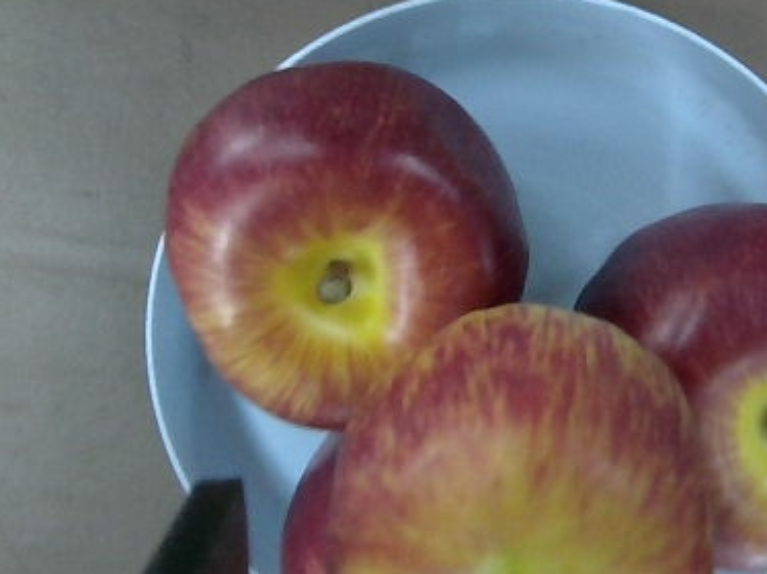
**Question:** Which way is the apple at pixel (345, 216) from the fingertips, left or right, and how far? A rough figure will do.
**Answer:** 3 centimeters left

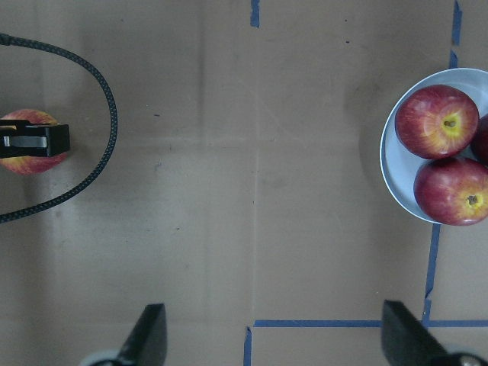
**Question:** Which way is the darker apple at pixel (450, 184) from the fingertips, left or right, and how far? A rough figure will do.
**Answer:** 20 centimeters right

